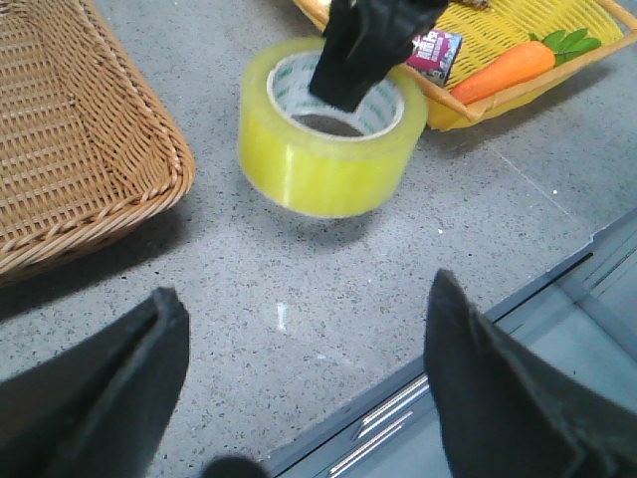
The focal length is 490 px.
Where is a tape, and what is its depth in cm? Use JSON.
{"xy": [323, 173], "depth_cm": 26.9}
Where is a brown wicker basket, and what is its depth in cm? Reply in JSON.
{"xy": [96, 158], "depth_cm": 35.8}
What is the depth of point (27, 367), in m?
0.272
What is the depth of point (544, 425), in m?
0.070
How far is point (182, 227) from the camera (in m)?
0.342
